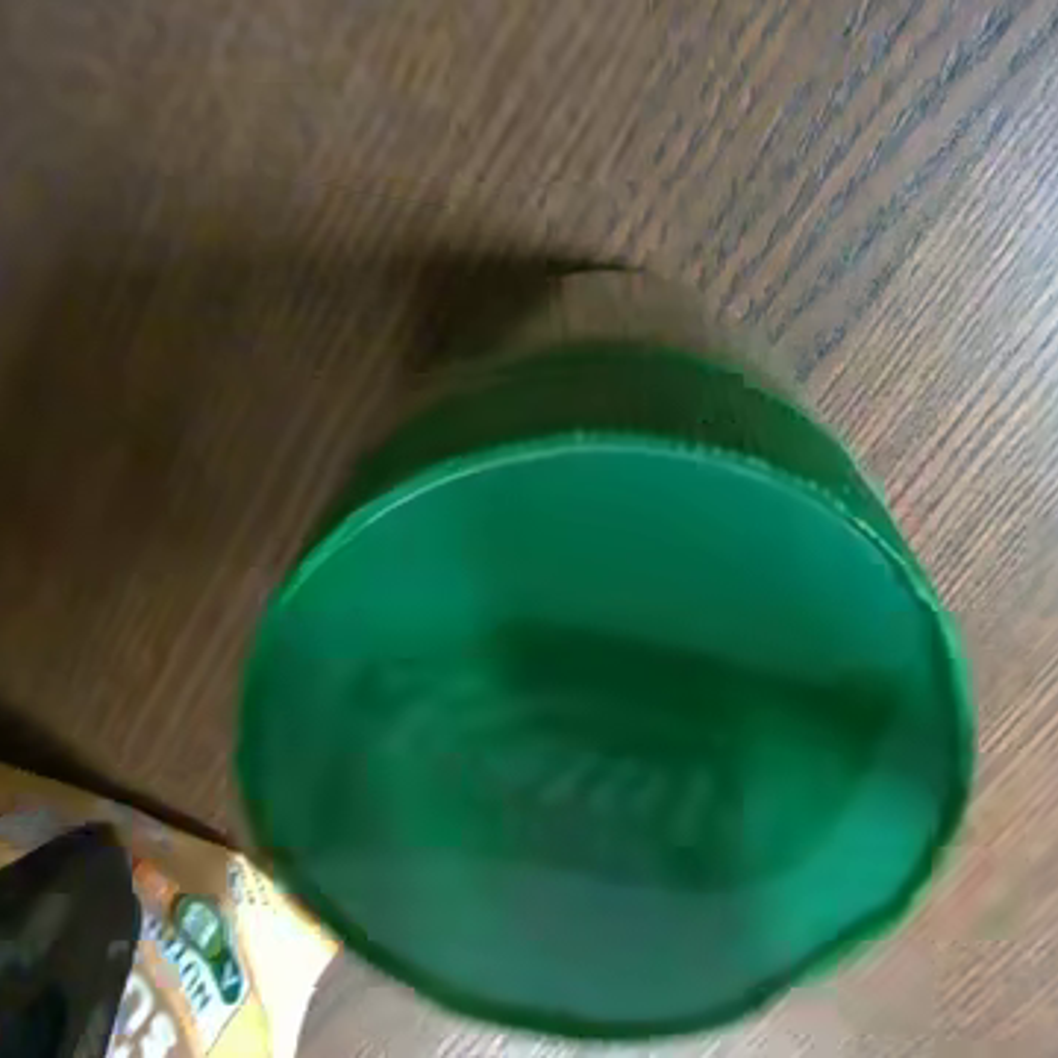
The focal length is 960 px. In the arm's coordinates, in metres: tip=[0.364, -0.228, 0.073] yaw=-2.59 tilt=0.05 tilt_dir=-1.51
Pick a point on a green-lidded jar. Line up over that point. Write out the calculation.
Green-lidded jar: pixel (603, 692)
Where the gripper would land: (638, 876)
Gap right in the image ≈ -0.003 m
Gap up in the image ≈ 0.024 m
Image right, in the arm's axes = (cos(yaw), sin(yaw)) = (cos(-2.59), sin(-2.59)) = (-0.852, -0.524)
Image up, in the arm's axes = (-sin(yaw), cos(yaw)) = (0.524, -0.852)
Move = gap right × image right + gap up × image up = -0.003 × (-0.852, -0.524) + 0.024 × (0.524, -0.852) = (0.015, -0.019) m
Goal = tip + move = (0.364, -0.228) + (0.015, -0.019) = (0.379, -0.247) m
Distance to move = √(0.015² + (-0.019)²) = 0.024 m
Already lined up (within 0.02 m)? 0.024 ≥ 0.02, so no
